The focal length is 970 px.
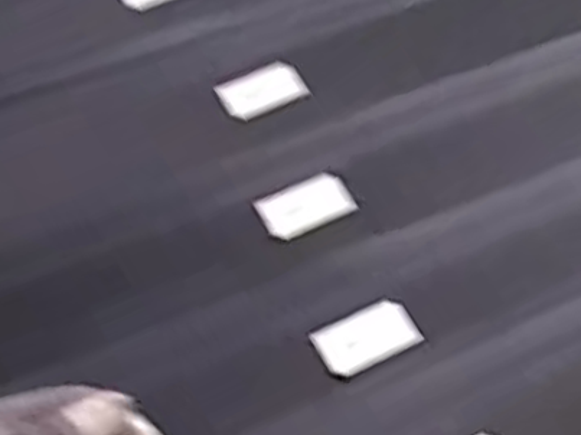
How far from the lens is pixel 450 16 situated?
657 mm

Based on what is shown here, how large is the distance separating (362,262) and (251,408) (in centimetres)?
10.8

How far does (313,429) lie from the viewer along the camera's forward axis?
496 millimetres

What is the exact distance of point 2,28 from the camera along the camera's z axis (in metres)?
0.653

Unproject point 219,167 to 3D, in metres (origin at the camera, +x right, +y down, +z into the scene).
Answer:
(-0.043, -0.031, 0.599)

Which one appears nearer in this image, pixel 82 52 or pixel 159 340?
pixel 159 340

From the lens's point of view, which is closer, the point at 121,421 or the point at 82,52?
the point at 121,421

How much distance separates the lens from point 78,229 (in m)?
0.589

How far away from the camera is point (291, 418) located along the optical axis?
50.6 cm

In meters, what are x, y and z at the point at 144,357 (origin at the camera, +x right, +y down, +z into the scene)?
(-0.079, 0.077, 0.531)

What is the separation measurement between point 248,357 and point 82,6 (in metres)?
0.290

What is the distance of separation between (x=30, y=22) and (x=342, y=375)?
32.9 cm

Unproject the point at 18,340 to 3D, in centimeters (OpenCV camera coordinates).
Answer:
(-15.5, 7.0, 55.9)

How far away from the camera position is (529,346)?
20.54 inches

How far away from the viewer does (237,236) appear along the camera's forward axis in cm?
56.9

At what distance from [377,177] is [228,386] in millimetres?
163

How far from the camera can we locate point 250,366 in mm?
527

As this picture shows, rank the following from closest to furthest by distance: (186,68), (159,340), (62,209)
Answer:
(159,340) → (62,209) → (186,68)

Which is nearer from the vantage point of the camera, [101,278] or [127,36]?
[101,278]

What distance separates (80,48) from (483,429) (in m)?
0.357

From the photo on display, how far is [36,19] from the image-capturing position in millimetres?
662

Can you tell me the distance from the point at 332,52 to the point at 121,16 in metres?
0.146

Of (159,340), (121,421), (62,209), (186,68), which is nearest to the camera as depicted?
(121,421)
